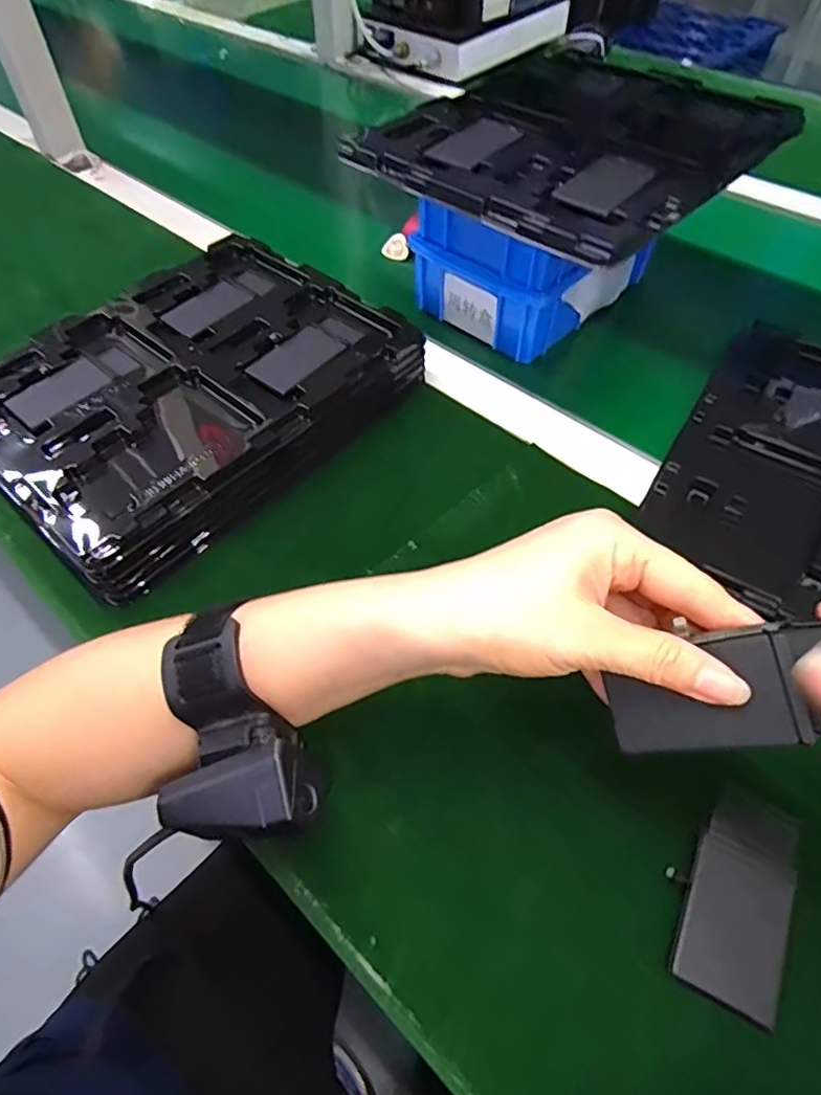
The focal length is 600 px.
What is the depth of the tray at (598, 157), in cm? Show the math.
Edges: (338, 154), (804, 114)
Real size ~ 32.3 cm
Size in the image = sqrt((804 - 338)**2 + (154 - 114)**2) = 468 px
Depth = focal length * real size / size in the image = 600 * 32.3 / 468 = 41.4 cm
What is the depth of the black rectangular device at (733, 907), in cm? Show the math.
Edges: (758, 797), (720, 1004)
Real size ~ 9.0 cm
Size in the image = sqrt((758 - 720)**2 + (1004 - 797)**2) = 210 px
Depth = focal length * real size / size in the image = 600 * 9.0 / 210 = 25.7 cm
